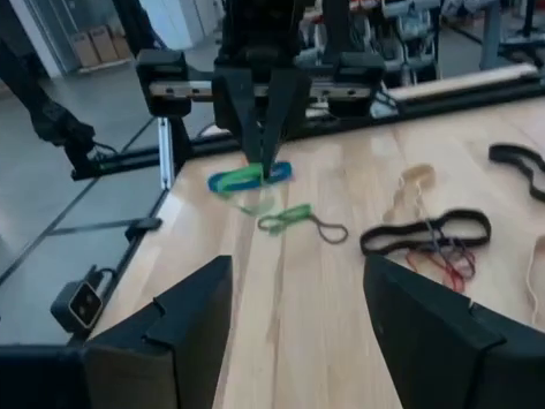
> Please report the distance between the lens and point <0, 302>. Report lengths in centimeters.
approximately 191.6 centimeters
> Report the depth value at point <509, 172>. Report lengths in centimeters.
approximately 51.0 centimeters
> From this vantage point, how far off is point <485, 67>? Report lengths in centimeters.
approximately 251.3 centimeters
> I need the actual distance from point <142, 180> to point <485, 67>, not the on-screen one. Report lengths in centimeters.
approximately 254.0 centimeters
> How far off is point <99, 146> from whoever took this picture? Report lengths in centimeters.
approximately 87.6 centimeters
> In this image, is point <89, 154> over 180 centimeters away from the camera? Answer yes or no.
no
